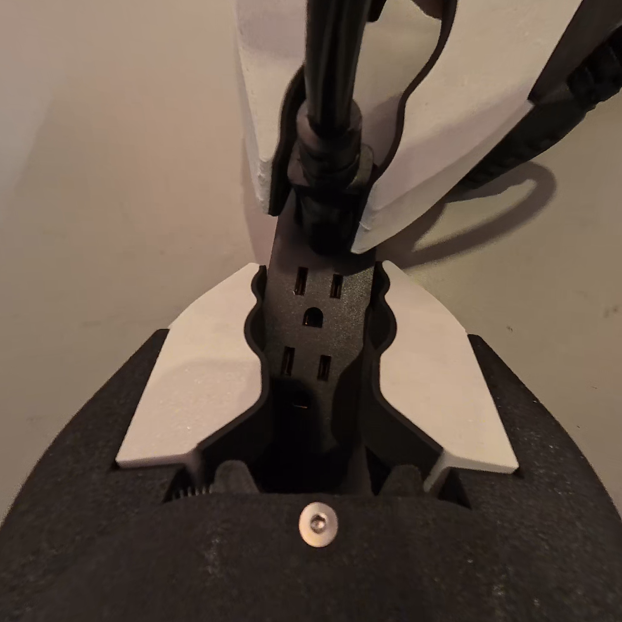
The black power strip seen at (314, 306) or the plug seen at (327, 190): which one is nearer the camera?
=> The plug
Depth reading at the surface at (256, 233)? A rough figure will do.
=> About 15 centimetres
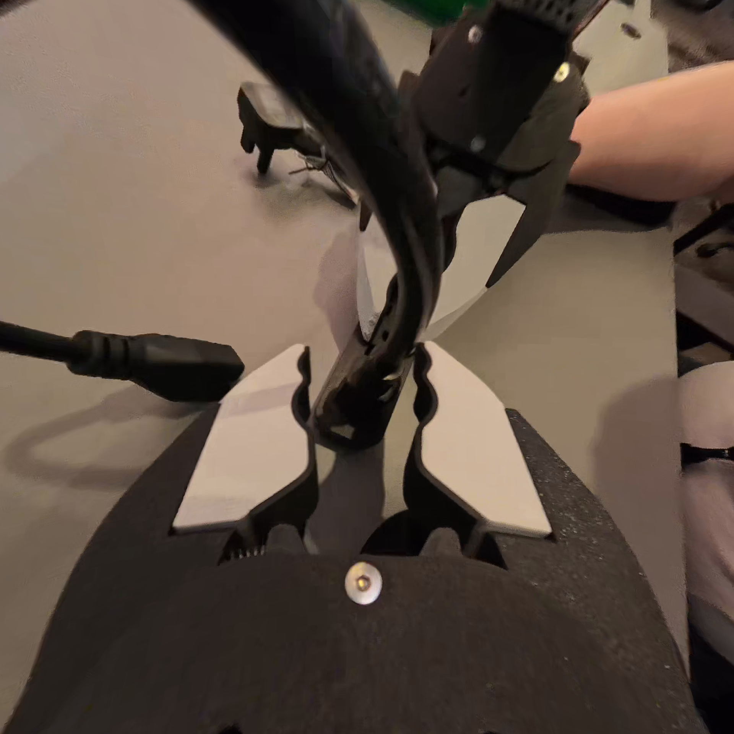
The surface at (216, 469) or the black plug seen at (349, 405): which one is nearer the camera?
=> The surface at (216, 469)
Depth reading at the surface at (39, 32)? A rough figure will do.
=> About 23 centimetres
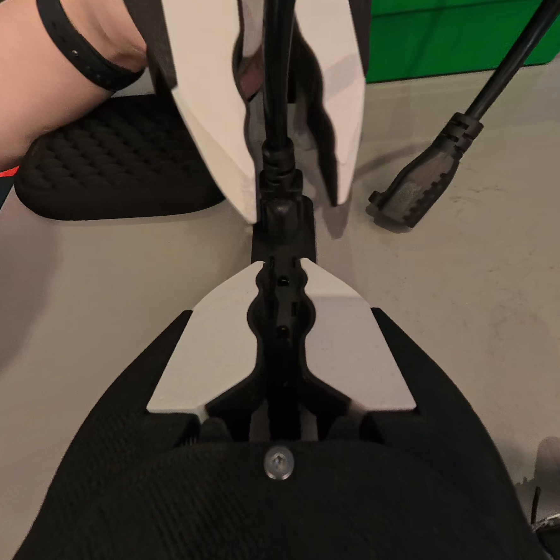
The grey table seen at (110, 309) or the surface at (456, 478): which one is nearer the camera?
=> The surface at (456, 478)
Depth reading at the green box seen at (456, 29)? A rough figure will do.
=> About 21 centimetres
